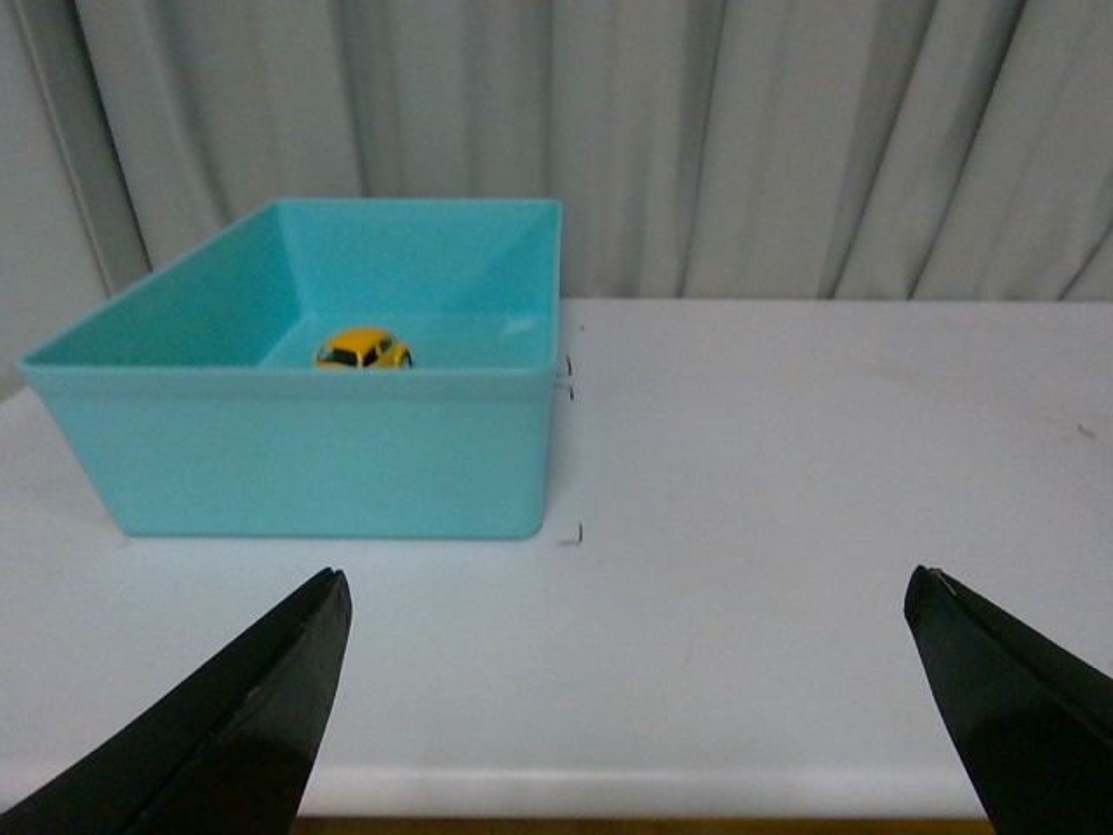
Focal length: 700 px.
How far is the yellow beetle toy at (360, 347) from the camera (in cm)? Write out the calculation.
Actual size ≈ 6.2 cm
Edge pixels: (320, 347), (407, 347)
Apparent size = 407 - 320 = 87 px
Distance from the camera = focal length × actual size / apparent size = 700 × 6.2 / 87 = 49.9 cm
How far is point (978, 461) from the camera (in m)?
0.460
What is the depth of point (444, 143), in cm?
56.2
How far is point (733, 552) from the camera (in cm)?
37.0
